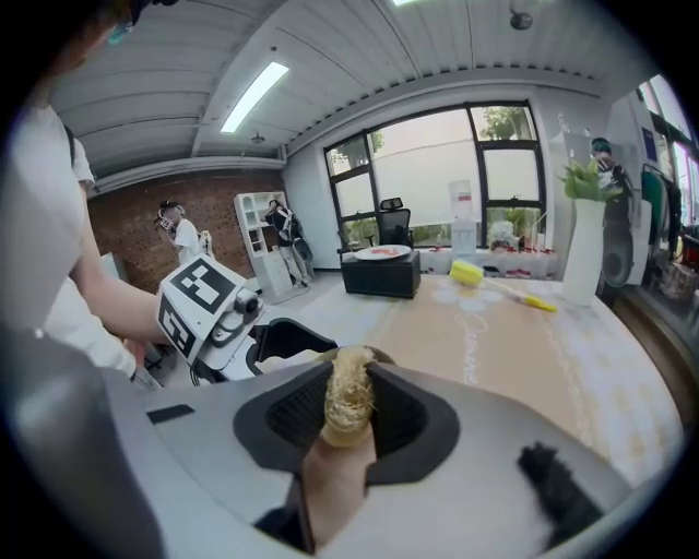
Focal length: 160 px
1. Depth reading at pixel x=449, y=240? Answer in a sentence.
Pixel x=449, y=240 is at a depth of 7.6 feet.
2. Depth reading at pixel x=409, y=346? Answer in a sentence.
Pixel x=409, y=346 is at a depth of 0.8 feet.
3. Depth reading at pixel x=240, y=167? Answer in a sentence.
Pixel x=240, y=167 is at a depth of 7.7 feet.
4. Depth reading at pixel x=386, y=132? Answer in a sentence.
Pixel x=386, y=132 is at a depth of 6.8 feet.
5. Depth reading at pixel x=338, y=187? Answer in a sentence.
Pixel x=338, y=187 is at a depth of 9.7 feet.
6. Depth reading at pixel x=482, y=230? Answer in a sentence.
Pixel x=482, y=230 is at a depth of 6.5 feet.
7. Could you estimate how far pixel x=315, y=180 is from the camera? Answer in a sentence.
Looking through the camera, pixel x=315, y=180 is about 9.3 feet away.
